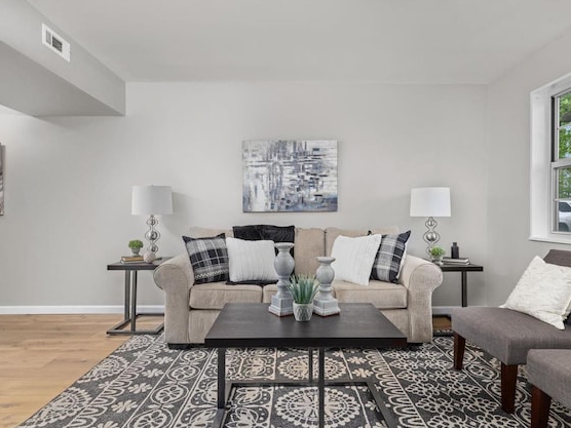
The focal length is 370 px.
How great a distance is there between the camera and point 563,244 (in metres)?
2.88

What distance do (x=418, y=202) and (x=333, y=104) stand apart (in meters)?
1.39

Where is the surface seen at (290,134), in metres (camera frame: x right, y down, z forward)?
(0.05, -0.86, 4.03)

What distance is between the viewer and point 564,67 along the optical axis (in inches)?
114

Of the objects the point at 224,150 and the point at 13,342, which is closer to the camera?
the point at 13,342

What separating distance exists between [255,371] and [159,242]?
2.03m

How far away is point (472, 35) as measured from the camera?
291cm

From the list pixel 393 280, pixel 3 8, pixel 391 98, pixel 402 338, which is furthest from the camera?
pixel 391 98

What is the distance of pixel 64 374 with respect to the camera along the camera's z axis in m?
2.57

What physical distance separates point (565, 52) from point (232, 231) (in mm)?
3171

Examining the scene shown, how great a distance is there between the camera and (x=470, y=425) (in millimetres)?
1876

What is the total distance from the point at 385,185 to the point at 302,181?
90 centimetres

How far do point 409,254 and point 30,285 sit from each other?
4078 millimetres

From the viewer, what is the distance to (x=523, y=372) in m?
2.55

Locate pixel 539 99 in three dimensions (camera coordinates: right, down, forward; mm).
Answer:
(2267, -1025, 3274)

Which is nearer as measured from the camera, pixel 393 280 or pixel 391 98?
pixel 393 280

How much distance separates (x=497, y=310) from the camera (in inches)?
92.4

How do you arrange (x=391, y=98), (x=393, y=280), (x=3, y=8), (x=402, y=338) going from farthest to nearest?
(x=391, y=98), (x=393, y=280), (x=3, y=8), (x=402, y=338)

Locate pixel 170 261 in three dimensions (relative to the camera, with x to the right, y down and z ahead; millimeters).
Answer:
(-942, 389, 3101)

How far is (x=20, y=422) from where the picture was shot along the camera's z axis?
1978 mm

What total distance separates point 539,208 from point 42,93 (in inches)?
176

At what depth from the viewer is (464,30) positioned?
2.83 meters

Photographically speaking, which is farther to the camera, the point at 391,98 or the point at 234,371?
the point at 391,98
